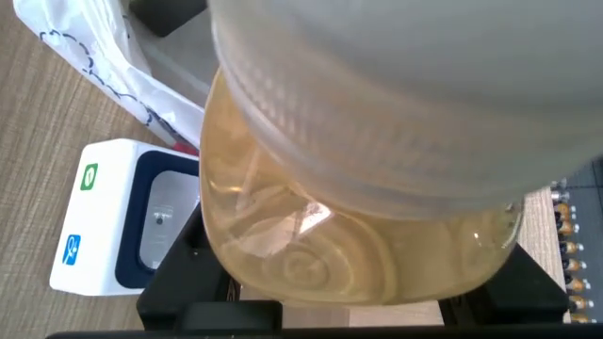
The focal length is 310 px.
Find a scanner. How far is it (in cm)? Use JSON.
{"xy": [141, 221], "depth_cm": 19.6}
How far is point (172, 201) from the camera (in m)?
0.21
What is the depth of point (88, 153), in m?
0.21
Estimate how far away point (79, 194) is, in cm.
20.4
